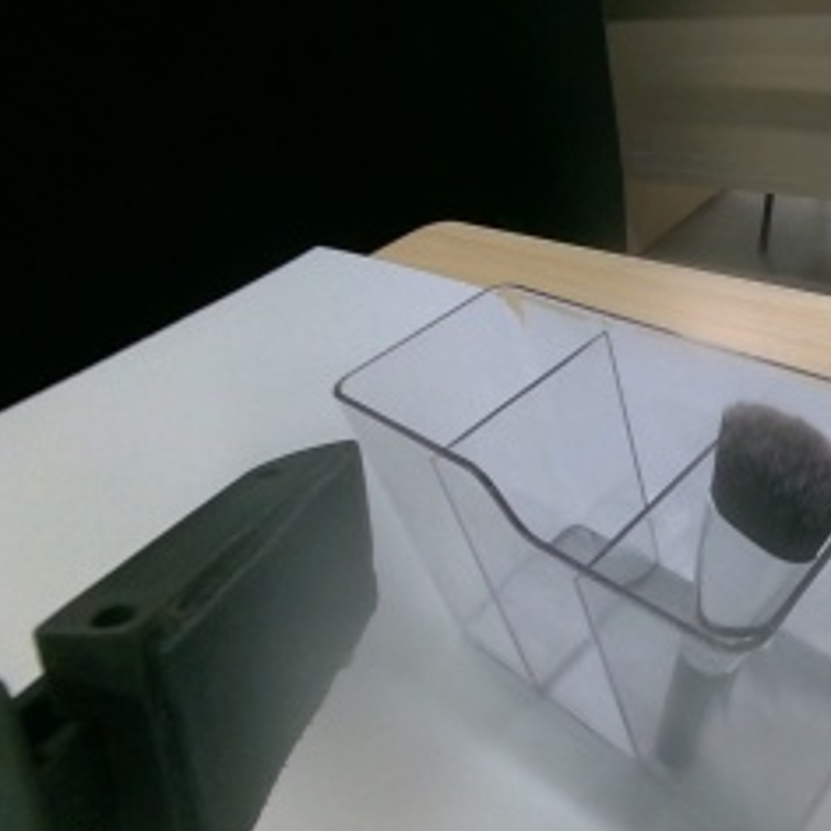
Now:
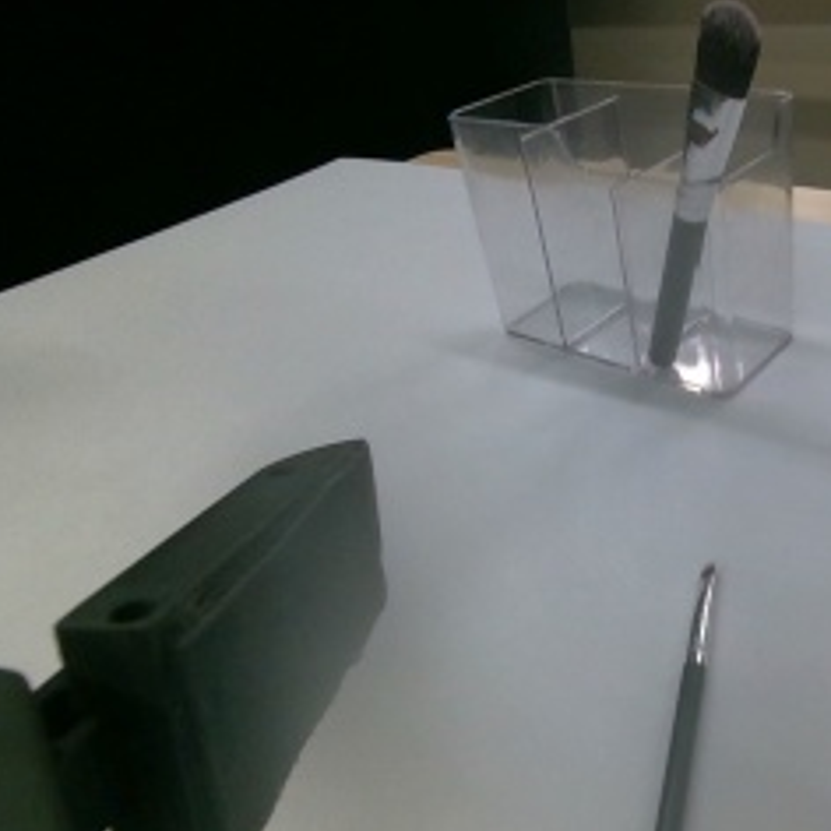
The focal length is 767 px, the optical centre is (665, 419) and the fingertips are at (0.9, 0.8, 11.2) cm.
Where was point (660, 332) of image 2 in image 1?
[669, 741]
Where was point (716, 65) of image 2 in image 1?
[756, 510]
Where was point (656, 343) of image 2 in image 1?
[664, 747]
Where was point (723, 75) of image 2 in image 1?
[769, 527]
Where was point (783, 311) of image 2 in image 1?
out of view
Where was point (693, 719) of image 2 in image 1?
out of view
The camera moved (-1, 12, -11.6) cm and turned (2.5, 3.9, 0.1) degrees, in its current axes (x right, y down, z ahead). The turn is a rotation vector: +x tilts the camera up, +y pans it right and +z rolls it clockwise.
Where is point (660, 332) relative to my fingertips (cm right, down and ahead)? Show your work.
In image 1: (669, 741)
Lens distortion: small
With the camera's turn undone = (669, 741) rotated by (-2.5, -3.9, -0.1) degrees = (617, 782)
Parallax in y = 782 − 332 = 450 px
Pixels from centre = 782 − 419 = 363 px
Depth = (focal length × move down − pixels from centre × move ahead) / parallax = (767 × 12 − 363 × (-11.6)) / 450 = (9204 − (-4210.8)) / 450 = 13414.8 / 450 = 29.8 cm
Right of the camera = (x − centre x) × depth / focal length = (660 − 665) × 29.8 / 767 = -0.2 cm
Down from the camera = (y − centre y) × depth / focal length = (332 − 419) × 29.8 / 767 = -3.4 cm
From the fingertips = (right, down, depth) − fingertips = (-0.2, -3.4, 29.8) − (0.9, 0.8, 11.2) = (-1.1, -4.2, 18.6) cm
Between the fingers? no
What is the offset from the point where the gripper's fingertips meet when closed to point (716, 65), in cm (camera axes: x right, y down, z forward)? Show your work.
In image 1: (756, 510)
Lens distortion: small
With the camera's turn undone = (756, 510) rotated by (-2.5, -3.9, -0.1) degrees = (704, 543)
Parallax in y = 543 − 65 = 478 px
Pixels from centre = 543 − 419 = 124 px
Depth = (focal length × move down − pixels from centre × move ahead) / parallax = (767 × 12 − 124 × (-11.6)) / 478 = (9204 − (-1438.4)) / 478 = 10642.4 / 478 = 22.3 cm
Right of the camera = (x − centre x) × depth / focal length = (716 − 665) × 22.3 / 767 = 1.5 cm
Down from the camera = (y − centre y) × depth / focal length = (65 − 419) × 22.3 / 767 = -10.3 cm
From the fingertips = (right, down, depth) − fingertips = (1.5, -10.3, 22.3) − (0.9, 0.8, 11.2) = (0.6, -11.1, 11.1) cm
Between the fingers? no
